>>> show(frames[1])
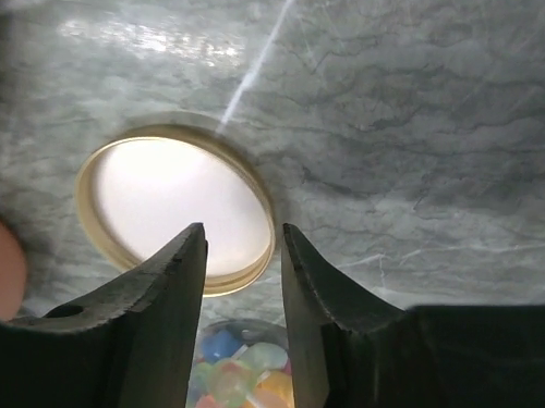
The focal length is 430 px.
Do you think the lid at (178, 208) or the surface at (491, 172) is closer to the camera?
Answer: That's the surface at (491, 172).
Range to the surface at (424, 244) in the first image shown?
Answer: The depth is 174 mm.
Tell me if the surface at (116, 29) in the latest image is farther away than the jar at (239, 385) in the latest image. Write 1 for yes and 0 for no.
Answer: 0
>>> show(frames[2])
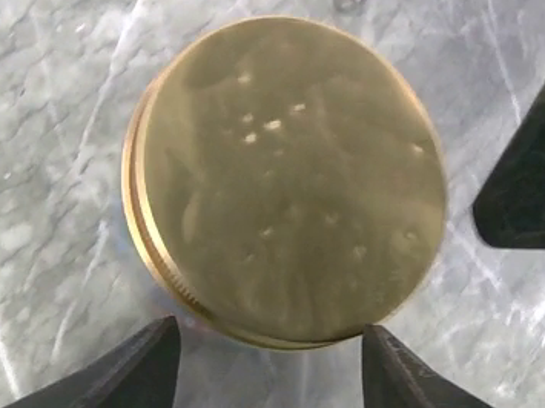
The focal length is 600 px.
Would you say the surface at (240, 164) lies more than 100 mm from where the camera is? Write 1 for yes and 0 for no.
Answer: 1
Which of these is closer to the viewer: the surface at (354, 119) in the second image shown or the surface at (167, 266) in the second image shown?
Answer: Should be the surface at (167, 266) in the second image shown.
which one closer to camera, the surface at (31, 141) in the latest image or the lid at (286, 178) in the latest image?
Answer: The lid at (286, 178) in the latest image, it seems.
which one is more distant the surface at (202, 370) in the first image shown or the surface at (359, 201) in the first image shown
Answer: Looks like the surface at (202, 370) in the first image shown.
